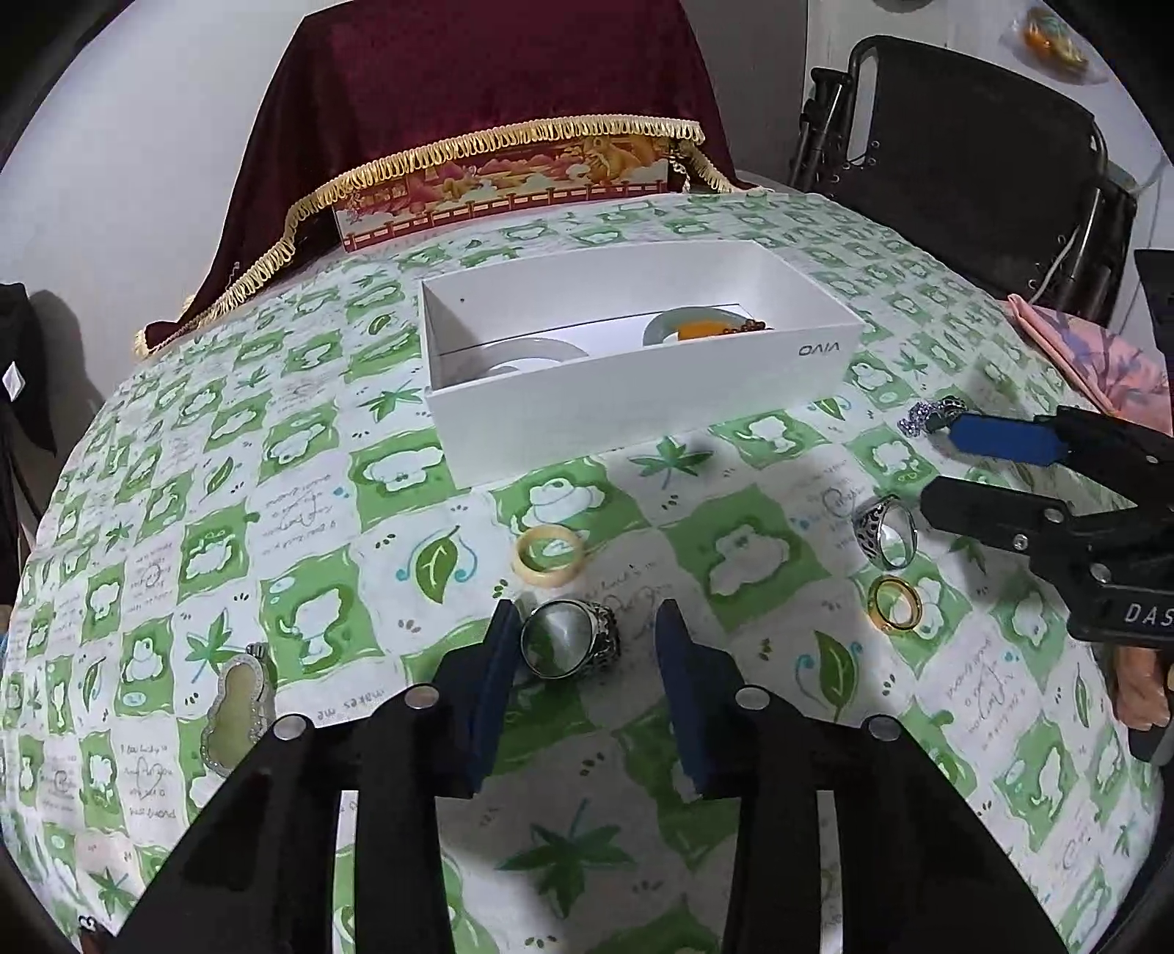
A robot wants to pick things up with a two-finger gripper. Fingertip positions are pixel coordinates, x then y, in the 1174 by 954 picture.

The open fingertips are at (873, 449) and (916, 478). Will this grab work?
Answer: No

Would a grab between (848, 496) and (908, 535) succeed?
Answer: Yes

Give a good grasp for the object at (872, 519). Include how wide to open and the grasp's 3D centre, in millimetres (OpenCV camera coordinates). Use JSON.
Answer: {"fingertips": [[828, 488], [919, 553]], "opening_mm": 45, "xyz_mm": [108, 8, 145]}

